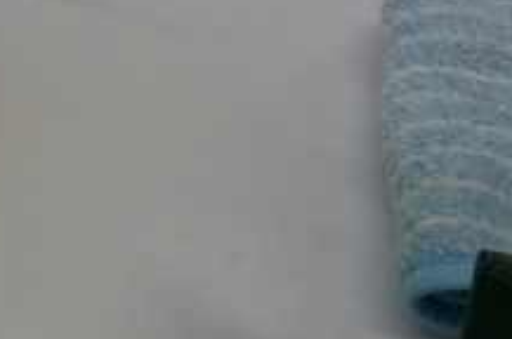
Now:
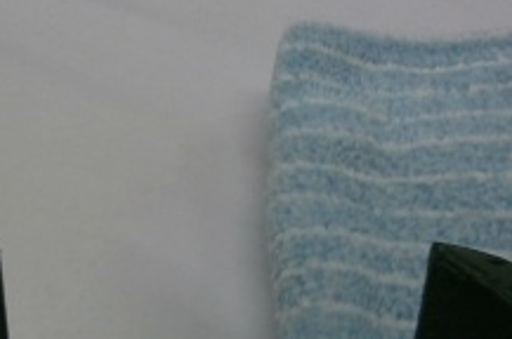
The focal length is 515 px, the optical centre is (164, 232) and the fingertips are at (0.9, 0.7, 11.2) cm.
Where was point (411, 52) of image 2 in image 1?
out of view
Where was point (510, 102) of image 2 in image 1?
out of view
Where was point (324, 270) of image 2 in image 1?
[445, 153]
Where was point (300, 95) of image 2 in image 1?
[415, 7]
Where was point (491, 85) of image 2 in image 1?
out of view
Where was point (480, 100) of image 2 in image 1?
out of view
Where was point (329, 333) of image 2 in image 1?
[453, 205]
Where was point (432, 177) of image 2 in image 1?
out of view
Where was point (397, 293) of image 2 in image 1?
out of view
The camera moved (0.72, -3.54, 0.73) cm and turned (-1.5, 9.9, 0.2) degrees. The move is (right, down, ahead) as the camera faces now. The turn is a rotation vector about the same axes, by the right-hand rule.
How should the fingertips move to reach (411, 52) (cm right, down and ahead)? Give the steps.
Same point in image 1: out of view, so can't triangulate
Depth by eye: about 19.3 cm
Right of the camera: about 9.4 cm
Down from the camera: about -6.8 cm
From the fingertips = (right, down, depth) - fingertips = (9.4, -6.8, 19.3) - (0.9, 0.7, 11.2) = (8.5, -7.5, 8.1) cm
Would closing now pinch that exact spot? no
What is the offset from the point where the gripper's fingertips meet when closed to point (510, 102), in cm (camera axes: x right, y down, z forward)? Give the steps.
Same point in image 1: out of view, so can't triangulate
Depth by eye: about 17.3 cm
Right of the camera: about 11.8 cm
Down from the camera: about -4.4 cm
From the fingertips = (right, down, depth) - fingertips = (11.8, -4.4, 17.3) - (0.9, 0.7, 11.2) = (10.9, -5.1, 6.1) cm
Would closing now pinch that exact spot? no
